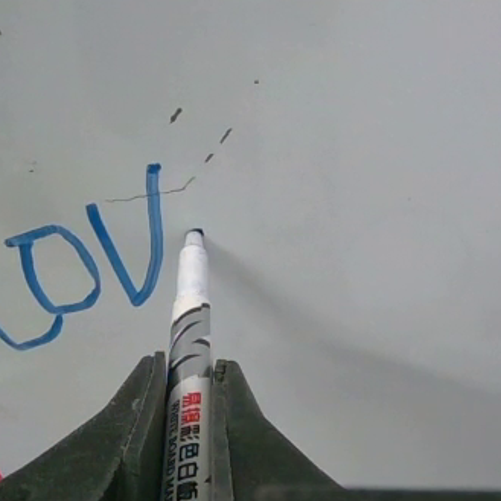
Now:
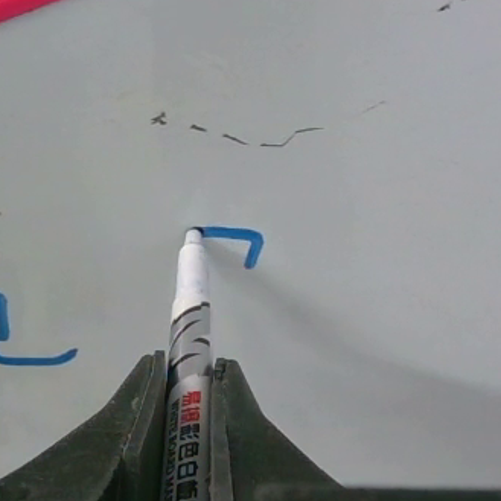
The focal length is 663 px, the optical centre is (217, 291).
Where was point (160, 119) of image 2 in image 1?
out of view
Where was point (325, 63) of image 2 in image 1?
out of view
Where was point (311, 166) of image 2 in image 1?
out of view
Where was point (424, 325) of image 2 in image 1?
out of view
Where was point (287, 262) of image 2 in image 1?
out of view
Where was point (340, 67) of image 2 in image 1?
out of view
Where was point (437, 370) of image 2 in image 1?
out of view
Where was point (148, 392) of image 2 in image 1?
on the gripper
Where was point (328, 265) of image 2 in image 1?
out of view
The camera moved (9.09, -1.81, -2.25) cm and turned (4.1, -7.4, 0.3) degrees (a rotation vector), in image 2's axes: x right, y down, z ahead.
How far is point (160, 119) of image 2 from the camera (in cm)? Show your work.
In image 1: out of view, so can't triangulate
Depth by eye ≈ 16.6 cm
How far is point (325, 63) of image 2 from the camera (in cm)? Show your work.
In image 1: out of view, so can't triangulate
Depth by eye ≈ 15.6 cm
